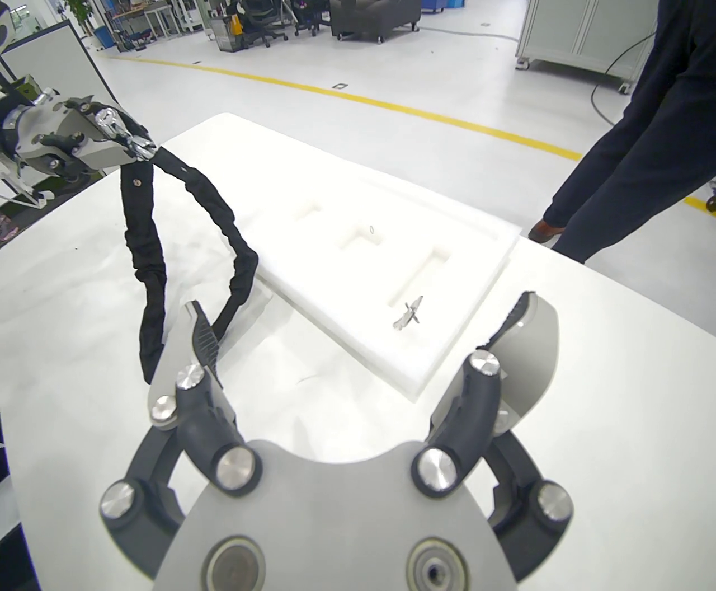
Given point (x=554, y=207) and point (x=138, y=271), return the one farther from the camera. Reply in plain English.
Of point (x=554, y=207) and point (x=138, y=271), the one sitting further away is point (x=554, y=207).

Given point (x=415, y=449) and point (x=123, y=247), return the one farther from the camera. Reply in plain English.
Of point (x=415, y=449) and point (x=123, y=247), the one sitting further away is point (x=123, y=247).

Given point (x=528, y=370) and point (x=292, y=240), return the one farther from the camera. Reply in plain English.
Of point (x=528, y=370) and point (x=292, y=240), the one sitting further away is point (x=292, y=240).

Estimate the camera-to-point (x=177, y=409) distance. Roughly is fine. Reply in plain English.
The camera sees point (x=177, y=409) at a depth of 8 cm.

